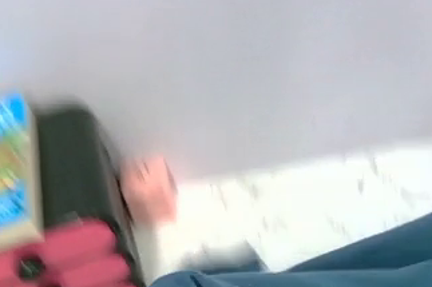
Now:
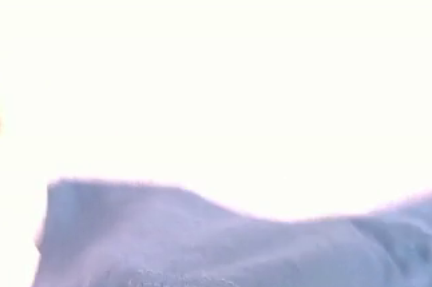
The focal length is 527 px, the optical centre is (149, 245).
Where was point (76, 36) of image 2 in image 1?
[209, 231]
